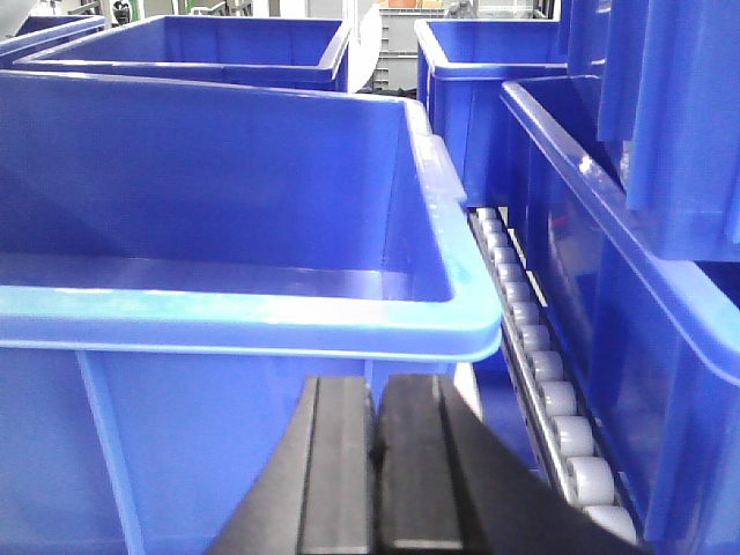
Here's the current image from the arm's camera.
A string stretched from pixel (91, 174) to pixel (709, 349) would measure 491 mm.
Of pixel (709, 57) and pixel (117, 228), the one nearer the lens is pixel (709, 57).
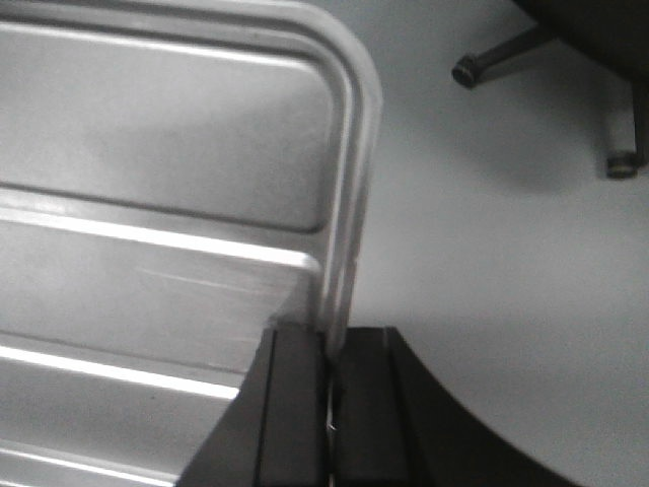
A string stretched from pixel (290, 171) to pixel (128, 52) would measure 50 mm.
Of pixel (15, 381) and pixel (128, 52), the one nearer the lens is pixel (128, 52).
